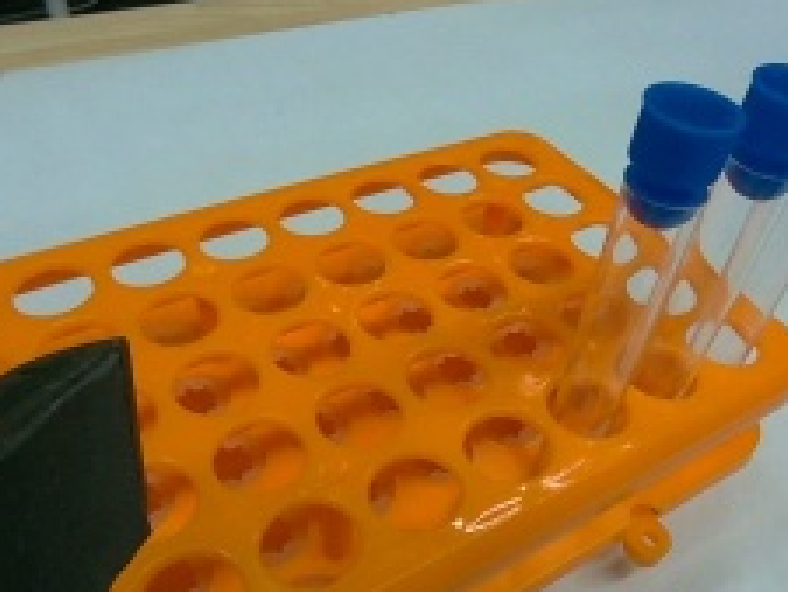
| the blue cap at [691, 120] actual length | 2.3 cm |
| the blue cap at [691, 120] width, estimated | 1.4 cm |
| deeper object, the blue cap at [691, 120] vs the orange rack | the orange rack |
